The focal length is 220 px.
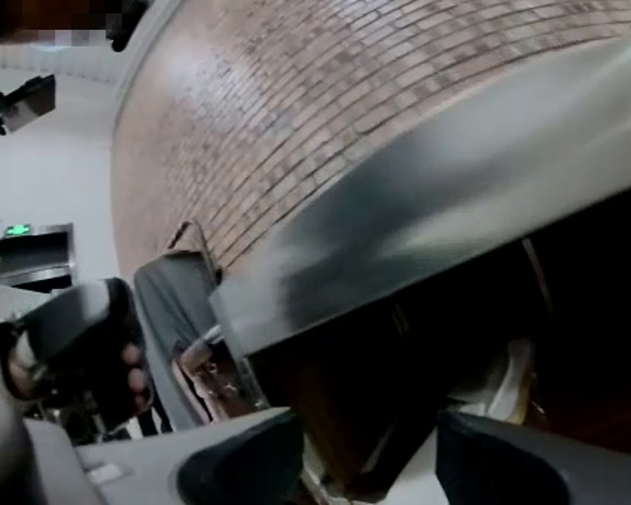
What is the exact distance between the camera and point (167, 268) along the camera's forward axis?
67.6 cm

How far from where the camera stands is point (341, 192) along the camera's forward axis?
137 mm

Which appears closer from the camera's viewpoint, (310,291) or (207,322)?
(310,291)

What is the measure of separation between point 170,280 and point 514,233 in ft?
2.60

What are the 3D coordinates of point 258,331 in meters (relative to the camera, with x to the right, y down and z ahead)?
(-0.053, 0.068, 0.195)

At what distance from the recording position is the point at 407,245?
0.11m

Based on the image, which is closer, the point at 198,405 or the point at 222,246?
the point at 198,405

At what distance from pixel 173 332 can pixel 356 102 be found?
2.775 feet

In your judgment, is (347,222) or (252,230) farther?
(252,230)

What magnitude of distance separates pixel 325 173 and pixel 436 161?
65.8cm

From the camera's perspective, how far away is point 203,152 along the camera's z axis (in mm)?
1172

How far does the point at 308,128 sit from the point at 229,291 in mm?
718

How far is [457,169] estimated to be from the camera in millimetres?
95

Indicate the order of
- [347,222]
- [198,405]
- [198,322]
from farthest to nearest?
[198,322], [198,405], [347,222]

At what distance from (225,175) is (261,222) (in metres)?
0.35

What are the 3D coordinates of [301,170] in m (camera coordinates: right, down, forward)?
(-0.053, -0.278, 0.783)

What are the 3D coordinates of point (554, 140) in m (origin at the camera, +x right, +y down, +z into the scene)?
(0.102, -0.060, 0.065)

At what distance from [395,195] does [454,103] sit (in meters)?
0.06

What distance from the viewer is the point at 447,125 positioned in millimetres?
97

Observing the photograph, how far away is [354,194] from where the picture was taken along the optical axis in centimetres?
13.1

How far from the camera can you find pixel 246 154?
0.95 meters

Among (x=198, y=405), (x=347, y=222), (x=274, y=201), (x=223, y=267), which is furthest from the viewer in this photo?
(x=223, y=267)

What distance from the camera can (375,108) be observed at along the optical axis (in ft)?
2.06
